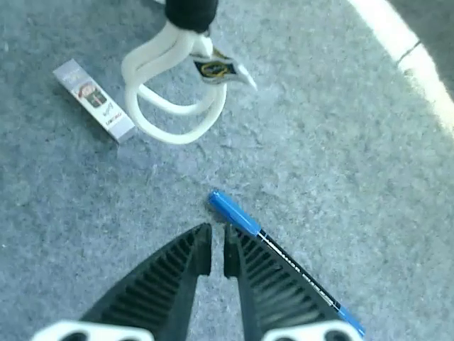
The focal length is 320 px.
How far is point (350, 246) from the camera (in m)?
0.233
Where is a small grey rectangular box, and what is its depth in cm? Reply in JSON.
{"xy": [94, 99], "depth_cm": 20.2}
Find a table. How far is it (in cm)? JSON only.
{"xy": [369, 178], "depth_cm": 24.8}
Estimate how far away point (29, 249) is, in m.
0.191
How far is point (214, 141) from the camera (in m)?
0.227
